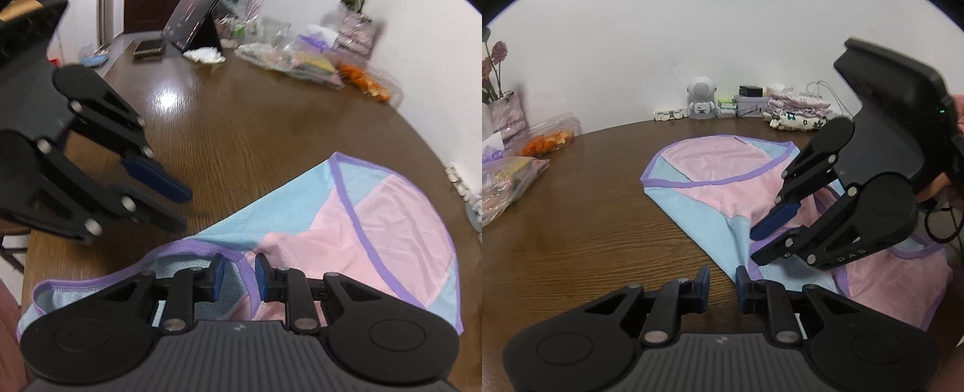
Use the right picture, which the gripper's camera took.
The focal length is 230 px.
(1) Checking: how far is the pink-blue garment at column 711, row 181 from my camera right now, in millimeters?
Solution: Approx. 319 mm.
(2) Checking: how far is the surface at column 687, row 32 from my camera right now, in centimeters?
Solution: Approx. 49.1 cm.
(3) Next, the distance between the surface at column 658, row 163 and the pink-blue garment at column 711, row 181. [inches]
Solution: Approx. 4.6 in.
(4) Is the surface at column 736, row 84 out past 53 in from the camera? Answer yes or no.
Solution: No.
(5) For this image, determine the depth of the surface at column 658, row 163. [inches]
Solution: Approx. 14.6 in.
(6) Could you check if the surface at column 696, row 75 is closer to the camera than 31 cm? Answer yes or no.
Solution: No.
